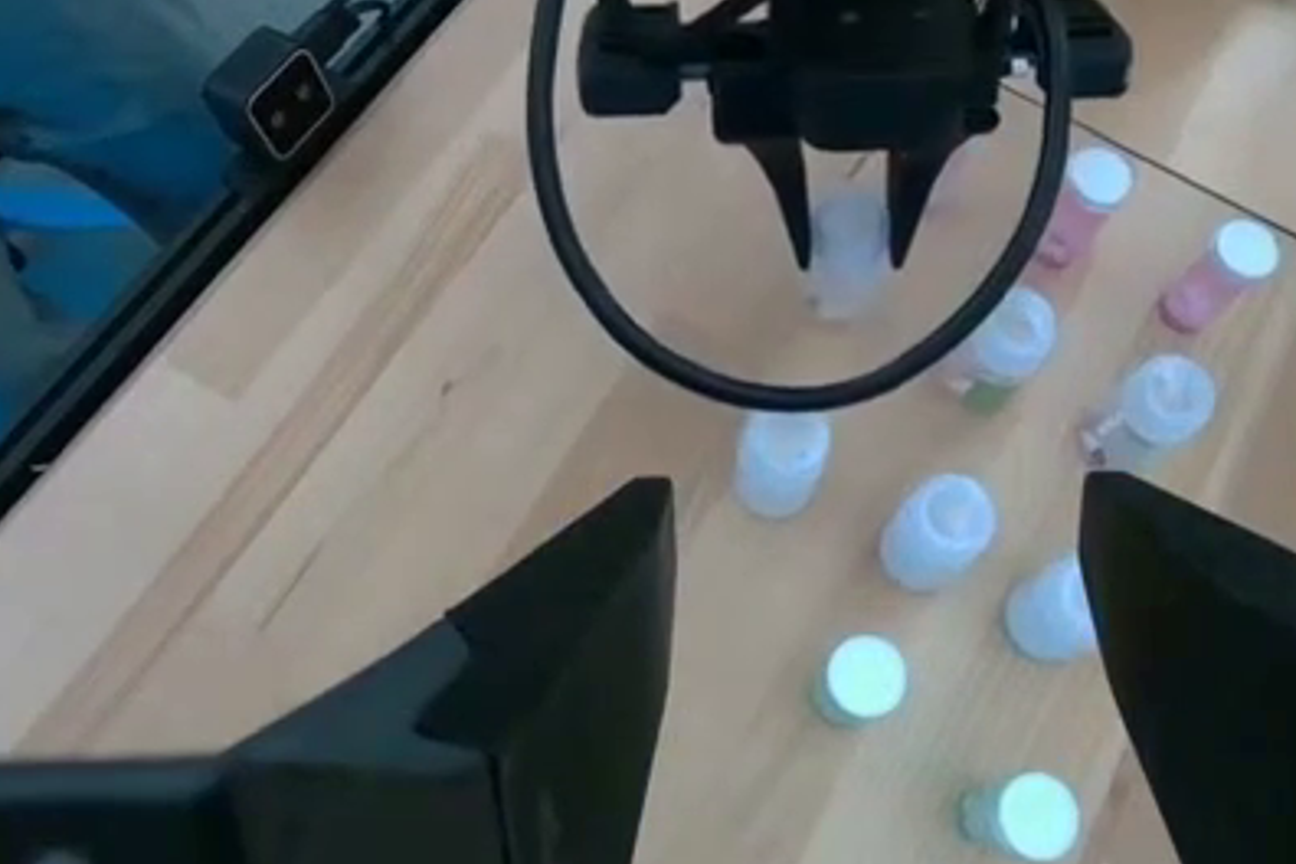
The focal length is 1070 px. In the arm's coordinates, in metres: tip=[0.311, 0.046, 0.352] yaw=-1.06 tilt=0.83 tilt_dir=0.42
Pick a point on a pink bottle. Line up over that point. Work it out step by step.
Pink bottle: pixel (1242, 256)
Where the gripper would land: (727, 792)
Error right in the image: about 0.201 m
Error up in the image: about 0.201 m
Image right, in the arm's axes = (cos(yaw), sin(yaw)) = (cos(-1.06), sin(-1.06)) = (0.489, -0.872)
Image up, in the arm's axes = (-sin(yaw), cos(yaw)) = (0.872, 0.489)
Move = error right * image right + error up * image up = 0.201 * (0.489, -0.872) + 0.201 * (0.872, 0.489) = (0.274, -0.077) m
Target = tip + move = (0.311, 0.046) + (0.274, -0.077) = (0.585, -0.031) m
Distance to move = sqrt(0.274^2 + (-0.077)^2) = 0.285 m
Lined up already (within 0.02 m)? 0.285 >= 0.02, so no
